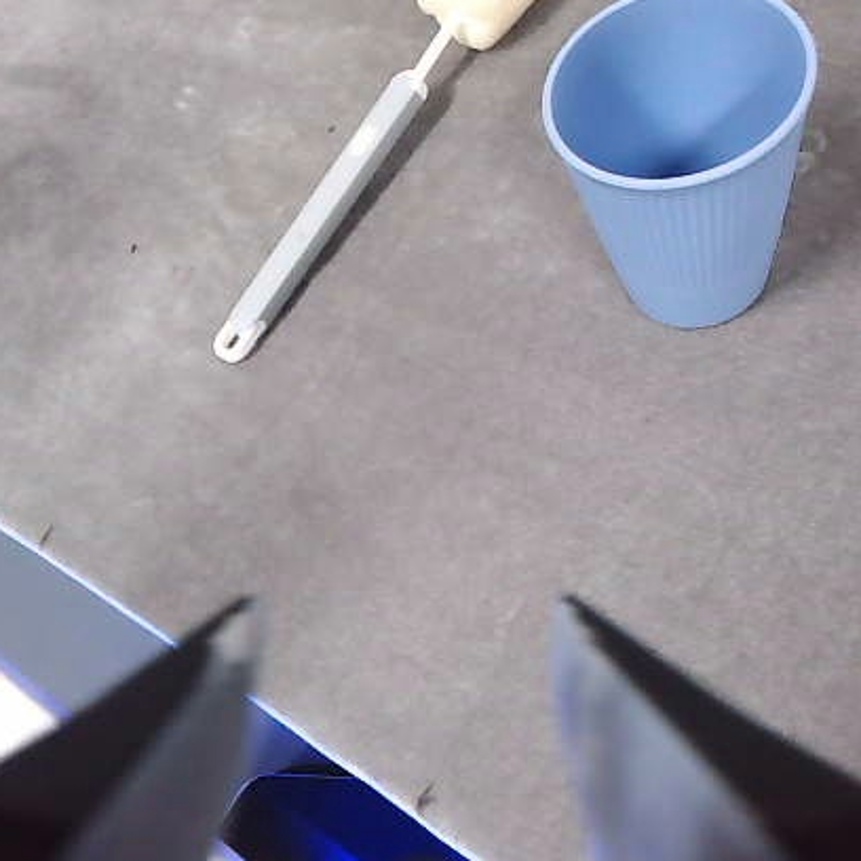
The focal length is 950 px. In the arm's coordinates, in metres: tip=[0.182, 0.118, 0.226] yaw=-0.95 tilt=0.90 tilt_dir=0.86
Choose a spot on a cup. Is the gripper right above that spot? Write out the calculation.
Cup: at (676, 100)
Spot straight below the gripper: (590, 816)
Offset right in the image ≈ 0.060 m
Offset up in the image ≈ 0.234 m
Image right, in the arm's axes = (cos(yaw), sin(yaw)) = (cos(-0.95), sin(-0.95)) = (0.582, -0.813)
Image up, in the arm's axes = (-sin(yaw), cos(yaw)) = (0.813, 0.582)
Move = offset right × image right + offset up × image up = 0.060 × (0.582, -0.813) + 0.234 × (0.813, 0.582) = (0.225, 0.087) m
Target = tip + move = (0.182, 0.118) + (0.225, 0.087) = (0.407, 0.205) m
Length of the move = √(0.225² + 0.087²) = 0.241 m
Lined up (within 0.02 m)? 0.241 ≥ 0.02, so no
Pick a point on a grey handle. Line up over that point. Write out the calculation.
Grey handle: at (399, 102)
Spot straight below the gripper: (590, 816)
Offset right in the image ≈ -0.060 m
Offset up in the image ≈ 0.317 m
Image right, in the arm's axes = (cos(yaw), sin(yaw)) = (cos(-0.95), sin(-0.95)) = (0.582, -0.813)
Image up, in the arm's axes = (-sin(yaw), cos(yaw)) = (0.813, 0.582)
Move = offset right × image right + offset up × image up = -0.060 × (0.582, -0.813) + 0.317 × (0.813, 0.582) = (0.223, 0.233) m
Target = tip + move = (0.182, 0.118) + (0.223, 0.233) = (0.405, 0.351) m
Length of the move = √(0.223² + 0.233²) = 0.323 m
Lined up already (within 0.02 m)? 0.323 ≥ 0.02, so no
